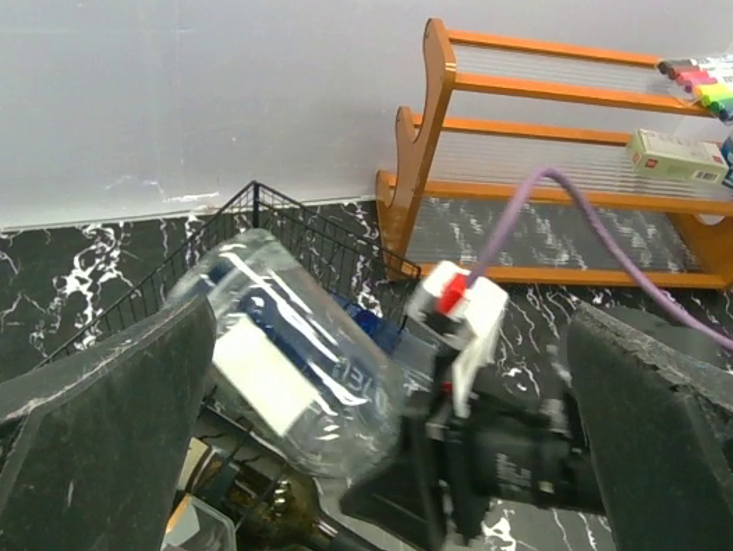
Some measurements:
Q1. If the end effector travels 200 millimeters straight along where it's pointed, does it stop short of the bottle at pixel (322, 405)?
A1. No

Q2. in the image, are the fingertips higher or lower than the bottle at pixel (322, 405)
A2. In the image, the fingertips appear higher than the bottle at pixel (322, 405).

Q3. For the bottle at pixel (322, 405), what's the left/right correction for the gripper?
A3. 46 millimeters to the left to line up with the bottle at pixel (322, 405).

